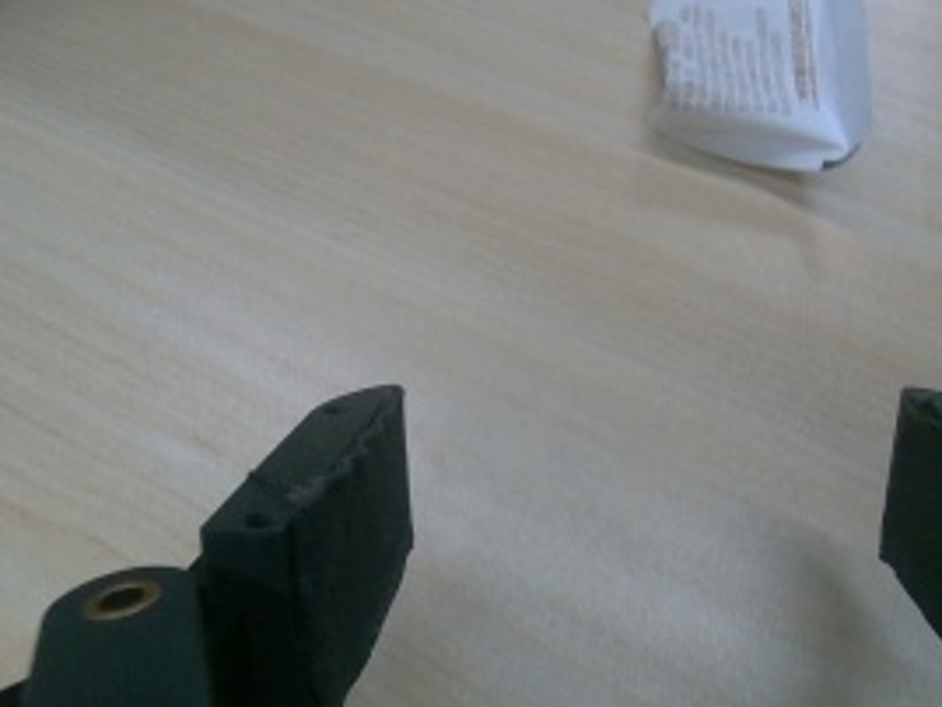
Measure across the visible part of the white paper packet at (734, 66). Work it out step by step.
Actual span ≈ 4.4 cm
Edges: (663, 66), (866, 66)
Apparent span = 866 - 663 = 203 px
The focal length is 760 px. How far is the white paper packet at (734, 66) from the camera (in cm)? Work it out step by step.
Distance from the camera = focal length · actual span / apparent span = 760 · 4.4 / 203 = 16.5 cm
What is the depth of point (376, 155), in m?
0.165
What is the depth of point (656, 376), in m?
0.138
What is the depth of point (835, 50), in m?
0.159
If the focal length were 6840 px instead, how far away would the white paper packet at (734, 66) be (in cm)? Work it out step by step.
Distance from the camera = focal length · actual span / apparent span = 6840 · 4.4 / 203 = 148.3 cm
